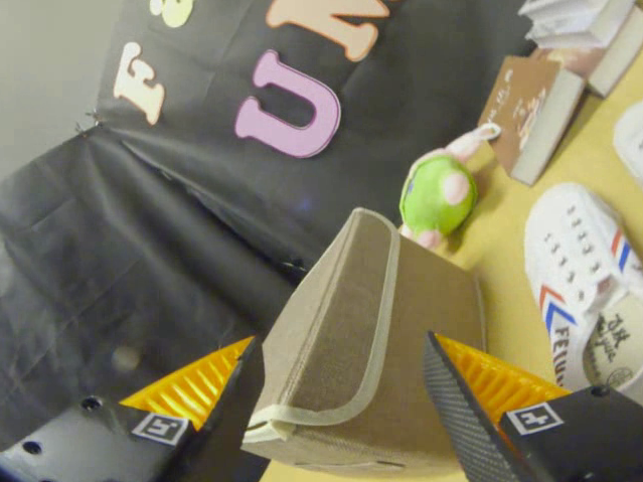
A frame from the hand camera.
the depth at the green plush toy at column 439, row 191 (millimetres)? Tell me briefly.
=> The green plush toy at column 439, row 191 lies at roughly 440 millimetres from the camera.
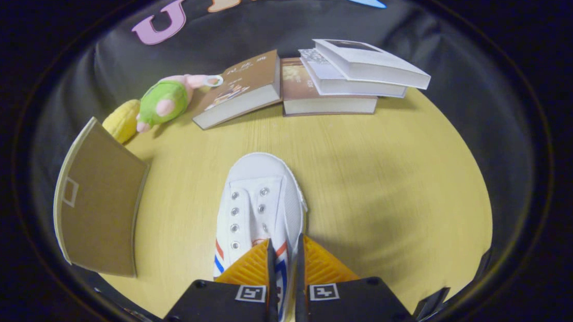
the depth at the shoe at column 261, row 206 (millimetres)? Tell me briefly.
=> The shoe at column 261, row 206 lies at roughly 148 millimetres from the camera.
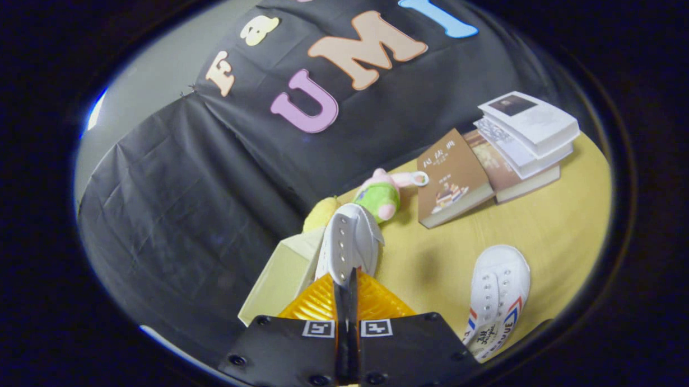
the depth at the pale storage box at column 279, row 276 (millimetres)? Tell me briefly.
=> The pale storage box at column 279, row 276 lies at roughly 396 millimetres from the camera.
